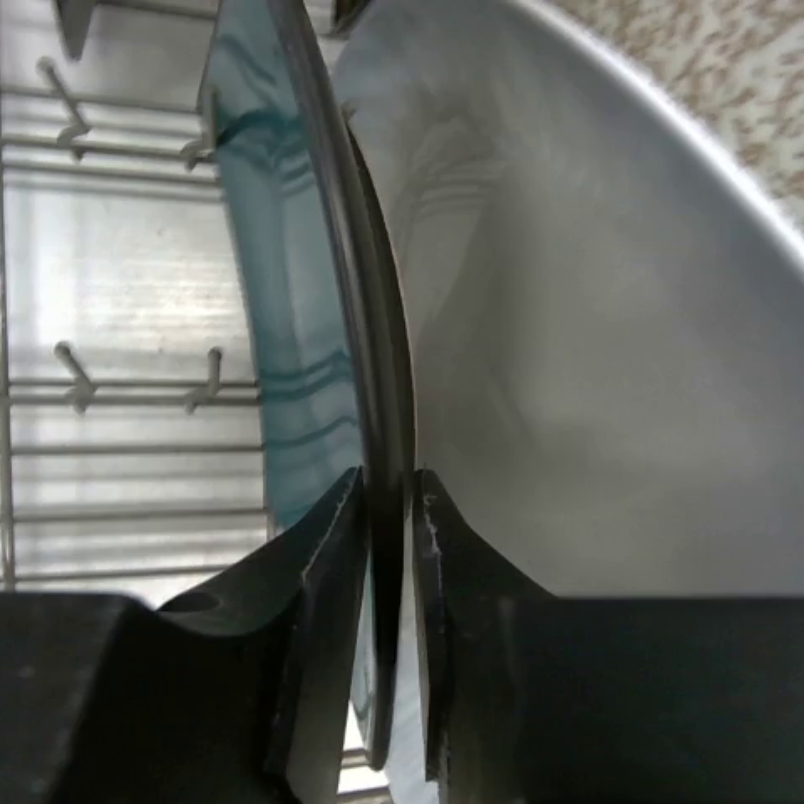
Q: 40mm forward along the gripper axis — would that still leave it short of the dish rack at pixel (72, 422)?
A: yes
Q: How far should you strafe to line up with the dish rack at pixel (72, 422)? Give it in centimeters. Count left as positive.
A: +15.1
